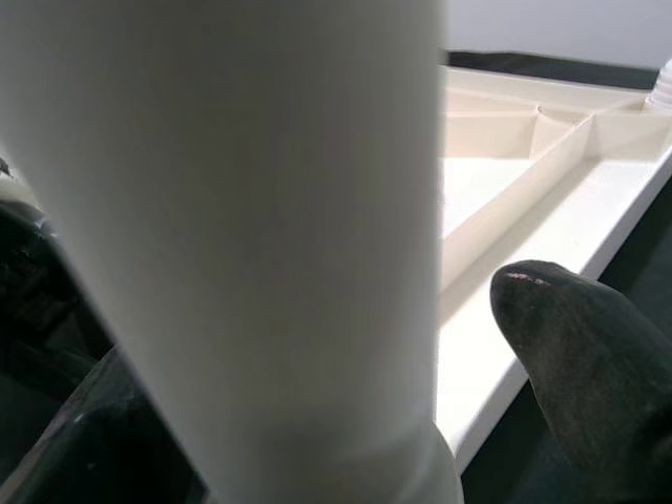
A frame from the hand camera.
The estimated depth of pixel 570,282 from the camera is 7.8 cm.
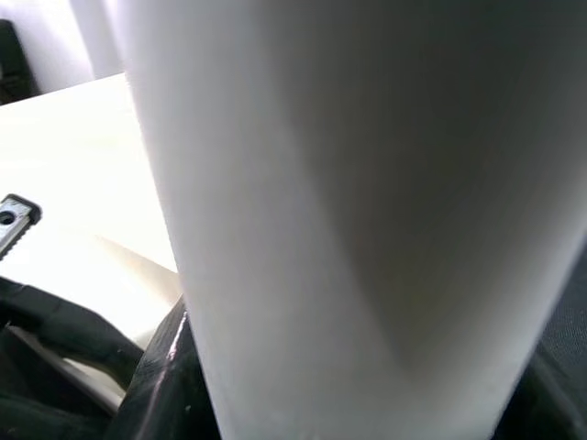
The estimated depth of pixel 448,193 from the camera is 4.6 cm.
